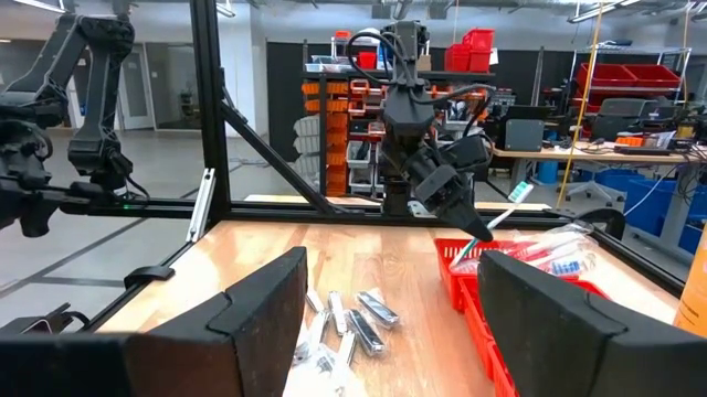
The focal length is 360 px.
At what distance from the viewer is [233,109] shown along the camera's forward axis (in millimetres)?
685

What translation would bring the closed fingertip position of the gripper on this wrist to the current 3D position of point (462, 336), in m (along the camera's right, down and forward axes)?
(0.111, 0.135, 0.289)

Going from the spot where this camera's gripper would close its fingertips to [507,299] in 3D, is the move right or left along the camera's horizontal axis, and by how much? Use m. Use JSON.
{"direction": "right", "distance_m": 0.026}

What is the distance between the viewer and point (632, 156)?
2148 mm

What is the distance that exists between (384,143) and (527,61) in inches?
164.48

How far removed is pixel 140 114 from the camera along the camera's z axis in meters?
4.767

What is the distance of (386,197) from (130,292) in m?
0.463

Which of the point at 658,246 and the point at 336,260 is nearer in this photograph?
the point at 336,260

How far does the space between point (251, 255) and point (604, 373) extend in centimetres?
57.6

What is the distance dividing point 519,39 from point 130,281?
15.627 ft

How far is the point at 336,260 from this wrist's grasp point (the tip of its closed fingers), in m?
0.475

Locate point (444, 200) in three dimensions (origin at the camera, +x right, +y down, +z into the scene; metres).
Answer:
(0.119, 0.000, 0.469)

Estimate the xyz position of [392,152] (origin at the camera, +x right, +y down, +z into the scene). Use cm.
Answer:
(5.8, -7.1, 53.3)

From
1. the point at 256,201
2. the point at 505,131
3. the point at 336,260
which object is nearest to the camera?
the point at 336,260

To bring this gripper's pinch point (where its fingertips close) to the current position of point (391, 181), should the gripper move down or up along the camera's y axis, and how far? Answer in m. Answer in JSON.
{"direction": "up", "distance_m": 0.055}

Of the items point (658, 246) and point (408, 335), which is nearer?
point (408, 335)

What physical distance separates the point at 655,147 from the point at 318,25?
348.8cm

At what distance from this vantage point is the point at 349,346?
36.7 cm

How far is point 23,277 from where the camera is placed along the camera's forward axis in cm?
223.9

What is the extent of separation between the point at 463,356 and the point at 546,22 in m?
4.913

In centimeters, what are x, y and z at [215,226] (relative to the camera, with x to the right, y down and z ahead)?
(-27.4, 5.3, 71.1)

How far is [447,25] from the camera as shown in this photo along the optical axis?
13.696 feet

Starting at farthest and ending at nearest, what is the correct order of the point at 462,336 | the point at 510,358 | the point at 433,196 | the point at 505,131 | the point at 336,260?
the point at 505,131 > the point at 336,260 > the point at 433,196 > the point at 462,336 > the point at 510,358

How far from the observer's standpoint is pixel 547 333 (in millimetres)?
70

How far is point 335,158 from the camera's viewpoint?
2.757 m

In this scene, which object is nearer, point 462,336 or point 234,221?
point 462,336

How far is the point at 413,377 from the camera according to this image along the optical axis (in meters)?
0.341
